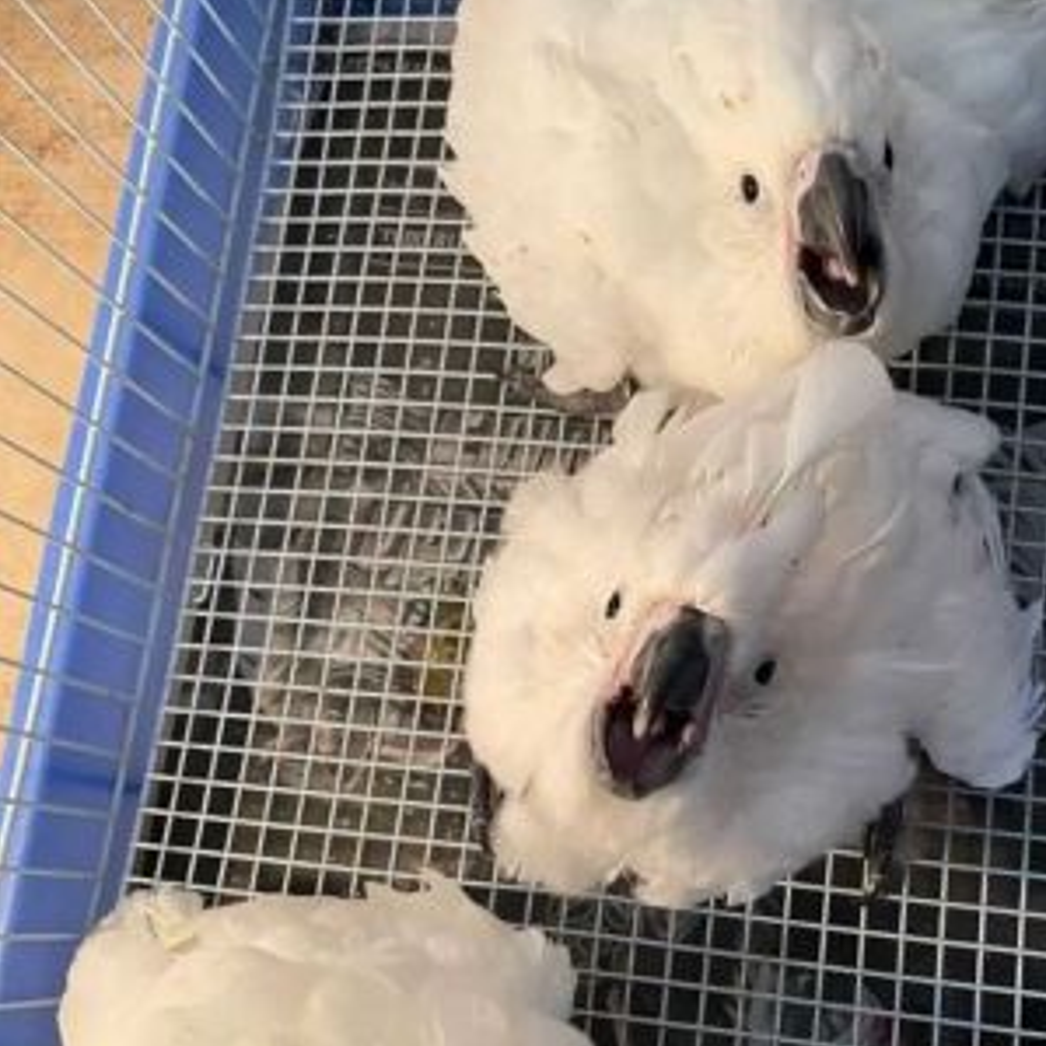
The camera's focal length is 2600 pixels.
Prompt: So how far away from us is the point at (953,827) in this picture (centimeters)?
Response: 94.8

Prompt: Where along the depth axis is the white cockatoo near (746,638), counting from the camera (centimeters)?
Response: 76.6

Prompt: I want to know how far the point at (991,666) is from the camera. (in centimeters)
Response: 86.2

Prompt: Compare the point at (26,176) with the point at (746,446): which one is closer to the camera?
Response: point at (746,446)

